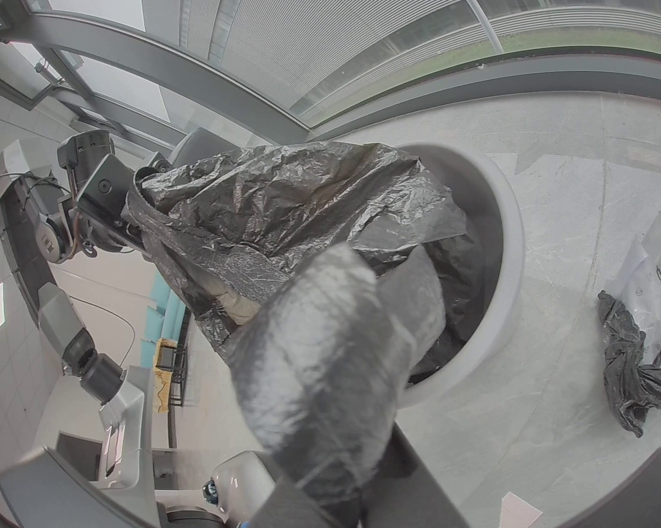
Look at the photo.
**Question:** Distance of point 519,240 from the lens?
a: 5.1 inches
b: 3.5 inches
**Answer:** b

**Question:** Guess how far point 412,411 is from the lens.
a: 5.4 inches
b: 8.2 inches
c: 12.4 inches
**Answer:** c

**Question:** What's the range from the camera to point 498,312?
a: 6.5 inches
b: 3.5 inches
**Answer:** b

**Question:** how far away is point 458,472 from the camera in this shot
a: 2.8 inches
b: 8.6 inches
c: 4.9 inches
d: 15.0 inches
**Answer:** b

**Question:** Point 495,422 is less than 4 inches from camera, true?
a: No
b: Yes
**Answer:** a

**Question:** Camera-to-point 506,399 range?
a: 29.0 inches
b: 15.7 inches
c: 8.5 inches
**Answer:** c

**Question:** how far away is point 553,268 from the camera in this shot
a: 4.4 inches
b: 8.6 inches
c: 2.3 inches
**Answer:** b

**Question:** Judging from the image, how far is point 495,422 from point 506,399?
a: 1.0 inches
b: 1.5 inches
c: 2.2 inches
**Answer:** b

